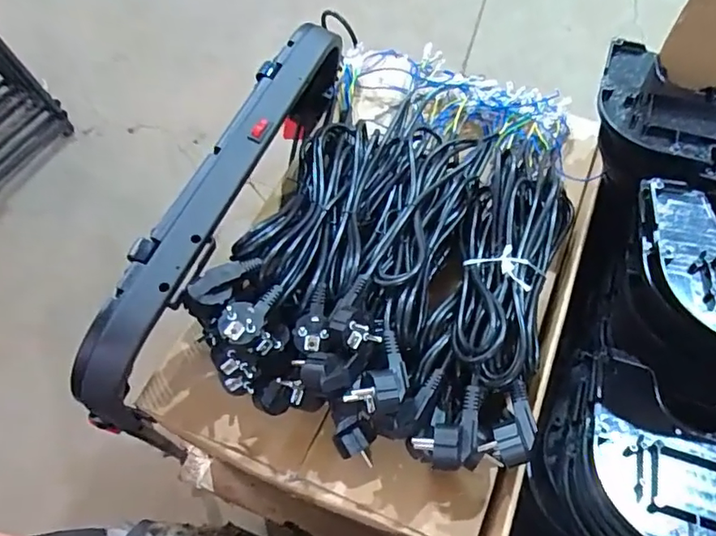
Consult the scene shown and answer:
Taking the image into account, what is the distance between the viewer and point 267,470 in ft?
1.628

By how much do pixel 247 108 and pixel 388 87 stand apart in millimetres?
223

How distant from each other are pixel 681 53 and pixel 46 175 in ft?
6.477

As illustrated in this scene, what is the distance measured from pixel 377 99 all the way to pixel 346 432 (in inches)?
17.27

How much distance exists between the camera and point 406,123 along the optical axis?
25.60 inches

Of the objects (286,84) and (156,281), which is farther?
(286,84)

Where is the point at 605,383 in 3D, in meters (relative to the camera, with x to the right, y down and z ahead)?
(0.231, 0.108, 0.479)

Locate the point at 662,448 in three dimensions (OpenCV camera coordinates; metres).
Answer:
(0.257, 0.153, 0.431)

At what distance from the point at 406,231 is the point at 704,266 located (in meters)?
0.271

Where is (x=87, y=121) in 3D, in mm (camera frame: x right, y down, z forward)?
(-966, -525, 1982)

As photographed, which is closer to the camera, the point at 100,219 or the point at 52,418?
the point at 52,418

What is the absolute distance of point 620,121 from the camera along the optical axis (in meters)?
0.534

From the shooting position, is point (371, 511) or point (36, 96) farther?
point (36, 96)

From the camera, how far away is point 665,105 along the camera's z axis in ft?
1.737

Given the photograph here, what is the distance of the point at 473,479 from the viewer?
47.7 cm

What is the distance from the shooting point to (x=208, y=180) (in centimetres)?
50.7

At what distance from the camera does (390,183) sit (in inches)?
22.93

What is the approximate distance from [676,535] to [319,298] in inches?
13.84

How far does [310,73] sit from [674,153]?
1.252 ft

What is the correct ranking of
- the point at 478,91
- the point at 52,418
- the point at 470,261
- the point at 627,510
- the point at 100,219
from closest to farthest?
the point at 627,510, the point at 470,261, the point at 478,91, the point at 52,418, the point at 100,219

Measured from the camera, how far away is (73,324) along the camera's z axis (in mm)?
1721

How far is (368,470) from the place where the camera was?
49.0 cm

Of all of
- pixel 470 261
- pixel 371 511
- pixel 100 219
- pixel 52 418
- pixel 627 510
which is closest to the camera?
pixel 627 510
